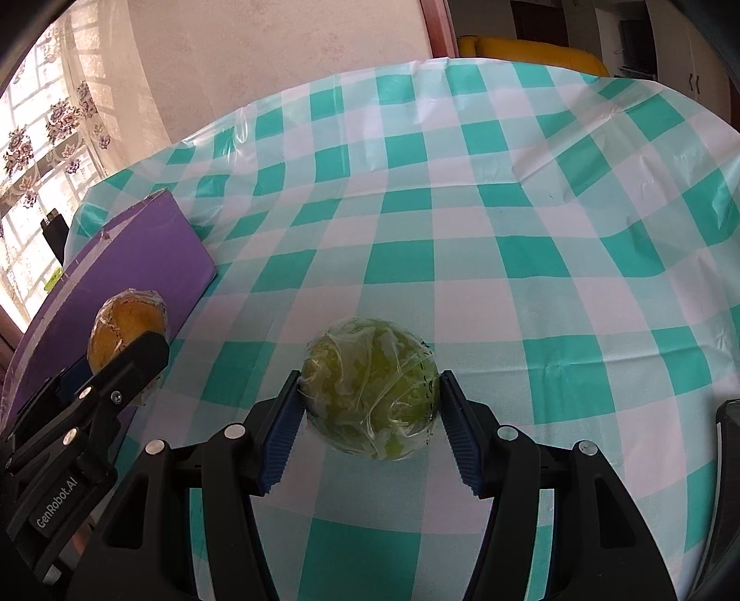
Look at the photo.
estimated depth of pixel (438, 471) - 12.4 cm
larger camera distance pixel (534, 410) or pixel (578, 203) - Pixel (578, 203)
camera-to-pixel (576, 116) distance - 22.9 cm
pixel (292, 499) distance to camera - 12.6 cm
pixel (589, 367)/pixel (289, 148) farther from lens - Pixel (289, 148)
